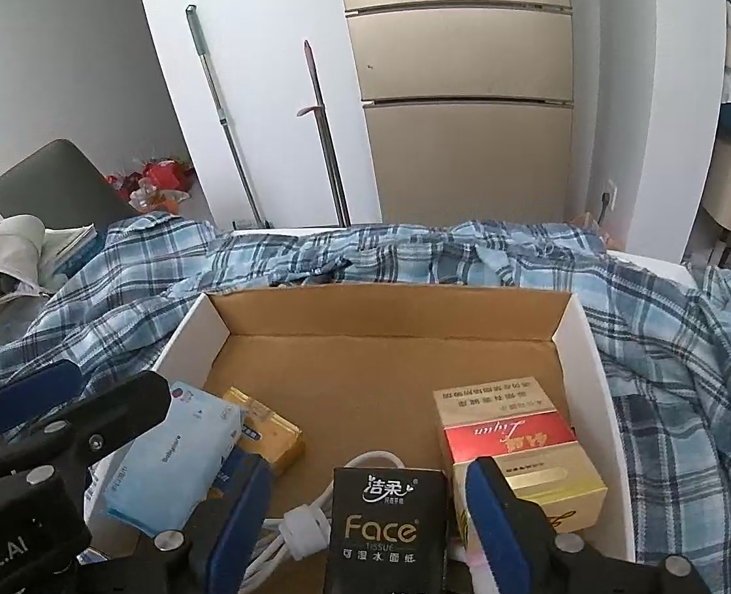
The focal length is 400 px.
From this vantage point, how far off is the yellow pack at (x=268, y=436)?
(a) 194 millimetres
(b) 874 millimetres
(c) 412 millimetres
(a) 194 millimetres

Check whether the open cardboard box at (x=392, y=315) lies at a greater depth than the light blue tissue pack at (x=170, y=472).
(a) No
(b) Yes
(b) Yes

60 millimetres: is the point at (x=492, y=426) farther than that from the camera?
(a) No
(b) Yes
(b) Yes

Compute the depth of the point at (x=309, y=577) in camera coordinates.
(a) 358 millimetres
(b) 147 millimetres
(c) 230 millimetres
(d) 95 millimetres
(b) 147 millimetres

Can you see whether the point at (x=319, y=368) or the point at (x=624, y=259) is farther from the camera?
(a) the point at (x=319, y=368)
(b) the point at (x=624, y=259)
(b) the point at (x=624, y=259)

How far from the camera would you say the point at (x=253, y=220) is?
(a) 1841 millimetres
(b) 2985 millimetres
(a) 1841 millimetres

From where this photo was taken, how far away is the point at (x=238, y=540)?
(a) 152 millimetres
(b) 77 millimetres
(b) 77 millimetres

